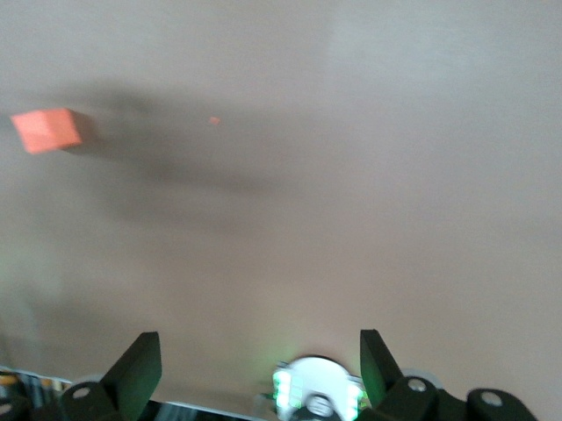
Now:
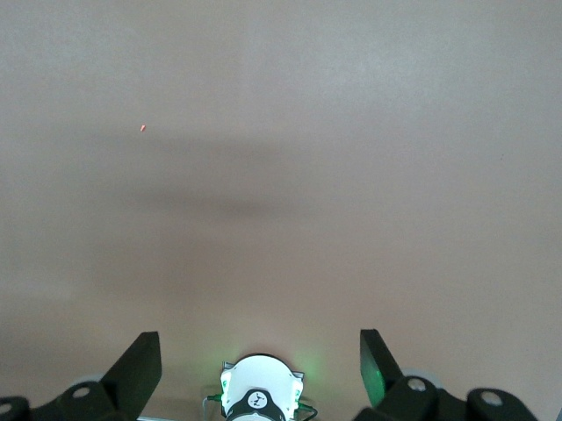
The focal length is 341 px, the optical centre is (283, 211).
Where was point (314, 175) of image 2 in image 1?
[393, 178]
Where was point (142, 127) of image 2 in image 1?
[210, 120]
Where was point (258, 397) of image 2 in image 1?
[319, 403]
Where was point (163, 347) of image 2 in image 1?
[216, 342]
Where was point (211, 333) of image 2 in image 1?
[266, 331]
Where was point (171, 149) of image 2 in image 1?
[240, 144]
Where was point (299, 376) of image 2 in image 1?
[357, 381]
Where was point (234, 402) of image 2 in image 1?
[294, 405]
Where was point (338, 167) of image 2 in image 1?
[420, 169]
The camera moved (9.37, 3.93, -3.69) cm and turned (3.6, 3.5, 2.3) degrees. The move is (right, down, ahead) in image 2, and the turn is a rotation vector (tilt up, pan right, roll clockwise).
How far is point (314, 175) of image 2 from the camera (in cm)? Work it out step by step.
Match in image 1: (393, 178)
Lens distortion: small
With the camera's turn undone = (393, 178) rotated by (-3.6, -3.5, -2.3) degrees = (369, 196)
Disparity in x = 369 - 314 = 55 px
Pixels from centre = 369 - 283 = 86 px
Depth = (focal length * move right - pixels from centre * move ahead) / disparity = (341 * 9.37 - 86 * (-3.69)) / 55 = (3195.17 - (-317.34)) / 55 = 3512.51 / 55 = 63.9 cm
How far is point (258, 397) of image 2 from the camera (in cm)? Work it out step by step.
Match in image 1: (319, 403)
Lens distortion: small
With the camera's turn undone = (319, 403) rotated by (-3.6, -3.5, -2.3) degrees = (307, 430)
Disparity in x = 307 - 258 = 49 px
Pixels from centre = 307 - 283 = 24 px
Depth = (focal length * move right - pixels from centre * move ahead) / disparity = (341 * 9.37 - 24 * (-3.69)) / 49 = (3195.17 - (-88.56)) / 49 = 3283.73 / 49 = 67.0 cm
